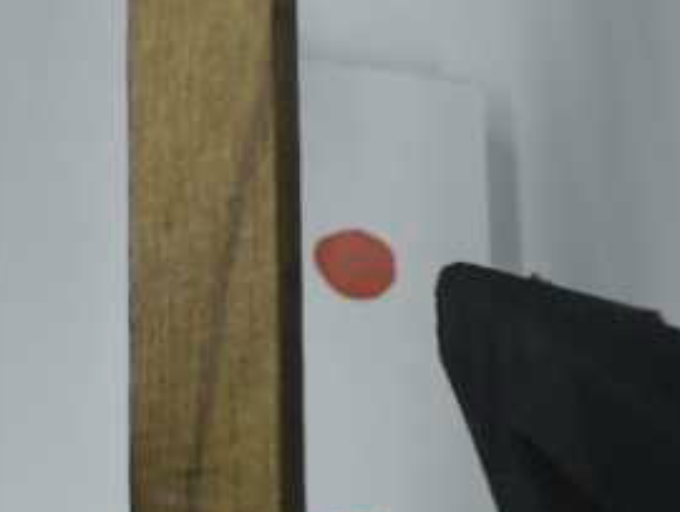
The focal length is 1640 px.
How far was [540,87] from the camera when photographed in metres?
0.378

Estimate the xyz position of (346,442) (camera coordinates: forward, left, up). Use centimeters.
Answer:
(31.0, -0.1, -3.5)

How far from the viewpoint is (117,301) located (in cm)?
33.0

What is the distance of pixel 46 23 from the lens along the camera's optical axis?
0.355 m

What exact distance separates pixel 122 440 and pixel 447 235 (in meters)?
0.077

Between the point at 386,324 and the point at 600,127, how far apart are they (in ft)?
0.279

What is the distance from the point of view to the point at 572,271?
35.8cm

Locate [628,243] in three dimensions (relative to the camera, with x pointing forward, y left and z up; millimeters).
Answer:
(365, -63, 3)

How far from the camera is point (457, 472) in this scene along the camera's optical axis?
1.024 ft

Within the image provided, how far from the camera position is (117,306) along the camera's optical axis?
330mm

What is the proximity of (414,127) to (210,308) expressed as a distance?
20.0 cm

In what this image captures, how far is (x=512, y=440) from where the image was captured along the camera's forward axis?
139 millimetres

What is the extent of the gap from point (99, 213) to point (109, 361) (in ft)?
0.109

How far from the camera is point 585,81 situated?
1.251 ft

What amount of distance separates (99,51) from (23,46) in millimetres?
17

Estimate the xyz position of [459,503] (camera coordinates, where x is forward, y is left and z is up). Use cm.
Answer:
(31.0, -2.2, -4.6)

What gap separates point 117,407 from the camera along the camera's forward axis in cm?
32.1

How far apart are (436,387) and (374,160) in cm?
5.1
